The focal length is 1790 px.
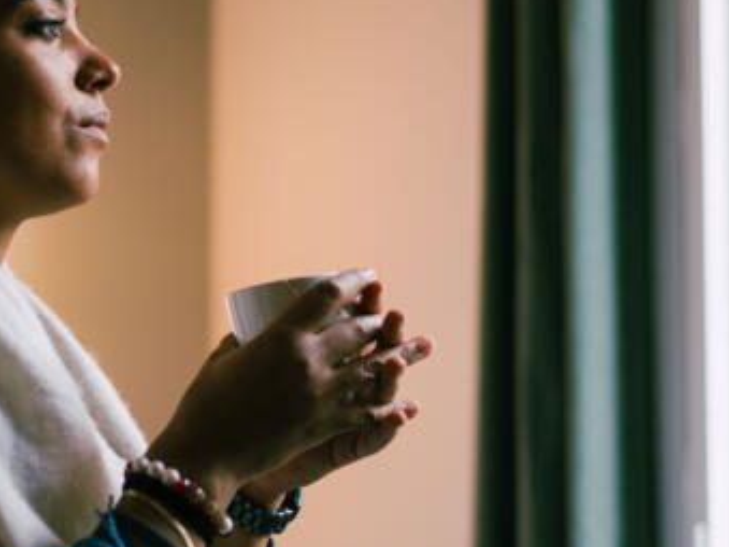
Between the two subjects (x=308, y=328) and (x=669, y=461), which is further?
(x=669, y=461)

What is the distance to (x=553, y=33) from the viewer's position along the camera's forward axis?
2.27 meters

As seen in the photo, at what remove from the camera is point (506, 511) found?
2.28m

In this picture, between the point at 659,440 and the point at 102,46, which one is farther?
the point at 102,46

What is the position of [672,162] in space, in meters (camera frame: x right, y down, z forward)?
(0.39, -0.14, 2.29)

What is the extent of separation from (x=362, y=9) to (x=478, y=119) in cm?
41

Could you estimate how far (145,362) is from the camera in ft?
10.4

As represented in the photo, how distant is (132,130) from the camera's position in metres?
3.21

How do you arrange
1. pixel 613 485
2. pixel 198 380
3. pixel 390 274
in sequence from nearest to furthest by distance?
pixel 198 380, pixel 613 485, pixel 390 274

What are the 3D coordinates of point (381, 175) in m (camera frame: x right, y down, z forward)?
(0.03, -0.16, 2.87)

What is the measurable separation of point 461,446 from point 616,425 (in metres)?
0.46

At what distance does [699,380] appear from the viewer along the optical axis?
7.36 ft

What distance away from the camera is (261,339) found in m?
1.03

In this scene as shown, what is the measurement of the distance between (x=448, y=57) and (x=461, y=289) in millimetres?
360

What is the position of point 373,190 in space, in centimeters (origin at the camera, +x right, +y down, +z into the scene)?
(1, -13, 289)

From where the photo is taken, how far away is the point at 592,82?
2.22 meters

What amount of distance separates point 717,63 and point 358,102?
781mm

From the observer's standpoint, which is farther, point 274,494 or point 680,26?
point 680,26

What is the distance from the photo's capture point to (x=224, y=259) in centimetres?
327

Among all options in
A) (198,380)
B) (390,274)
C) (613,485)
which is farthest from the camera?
(390,274)

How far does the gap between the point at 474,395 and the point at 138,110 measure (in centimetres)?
96

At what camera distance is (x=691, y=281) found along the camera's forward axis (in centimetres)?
227

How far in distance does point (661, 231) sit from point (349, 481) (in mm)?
877
